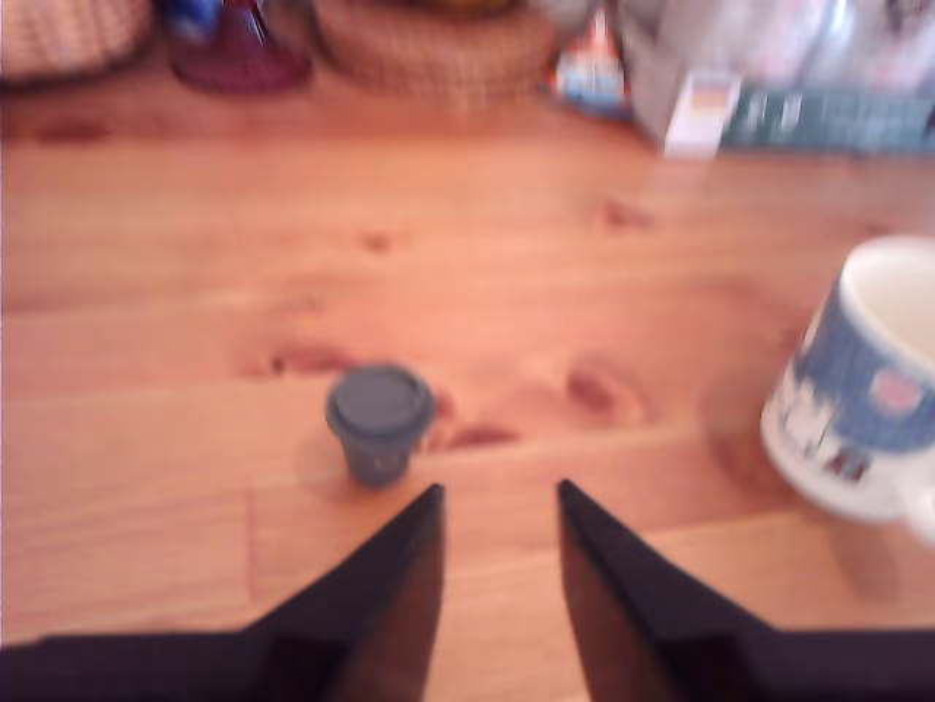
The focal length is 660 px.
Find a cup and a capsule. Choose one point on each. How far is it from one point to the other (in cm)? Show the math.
Cup: at (862, 383), depth ≈ 22.7 cm
Capsule: at (380, 421), depth ≈ 21.4 cm
Gap across the image ≈ 16.3 cm
Depth gap = 22.7 − 21.4 = 1.3 cm
Distance = √(gap across the image² + depth gap²) = √(16.3² + 1.3²) = 16.4 cm
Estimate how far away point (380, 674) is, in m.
0.087
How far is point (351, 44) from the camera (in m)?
0.477
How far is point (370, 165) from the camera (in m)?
0.408
